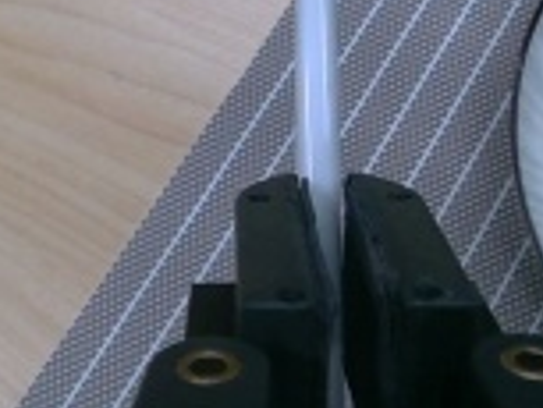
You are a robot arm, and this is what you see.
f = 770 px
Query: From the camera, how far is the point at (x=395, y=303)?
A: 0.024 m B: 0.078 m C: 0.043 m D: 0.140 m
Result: B: 0.078 m
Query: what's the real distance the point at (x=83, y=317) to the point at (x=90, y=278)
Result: 0.012 m
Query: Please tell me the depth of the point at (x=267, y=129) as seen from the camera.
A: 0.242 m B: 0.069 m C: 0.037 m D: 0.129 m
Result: A: 0.242 m
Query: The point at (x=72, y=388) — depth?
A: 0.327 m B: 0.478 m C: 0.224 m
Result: C: 0.224 m
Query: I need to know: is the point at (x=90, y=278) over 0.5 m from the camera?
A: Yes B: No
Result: B: No
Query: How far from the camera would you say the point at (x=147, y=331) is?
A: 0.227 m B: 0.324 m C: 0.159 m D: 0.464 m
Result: A: 0.227 m
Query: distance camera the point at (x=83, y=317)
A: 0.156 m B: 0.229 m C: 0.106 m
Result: B: 0.229 m
